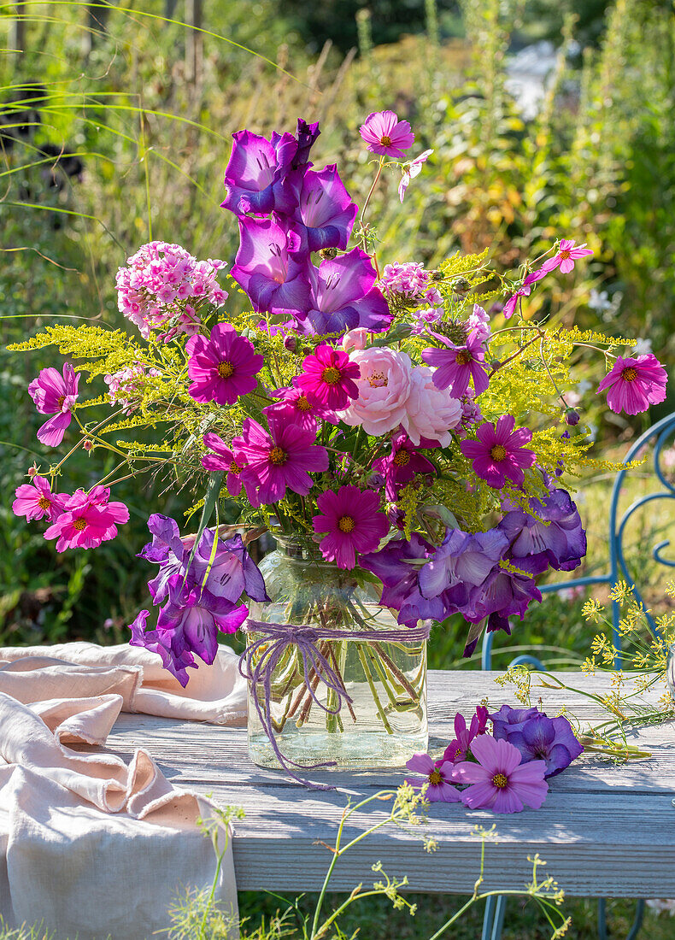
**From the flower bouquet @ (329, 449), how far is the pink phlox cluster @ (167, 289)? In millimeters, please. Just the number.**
188

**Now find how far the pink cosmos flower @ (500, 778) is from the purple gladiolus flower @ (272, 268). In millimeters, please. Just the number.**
472

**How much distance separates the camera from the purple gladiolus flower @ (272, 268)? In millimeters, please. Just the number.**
1169

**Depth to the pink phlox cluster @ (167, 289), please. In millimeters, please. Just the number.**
1160

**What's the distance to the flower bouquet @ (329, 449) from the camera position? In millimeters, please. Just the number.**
1205

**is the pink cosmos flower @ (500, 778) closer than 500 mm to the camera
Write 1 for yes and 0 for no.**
0

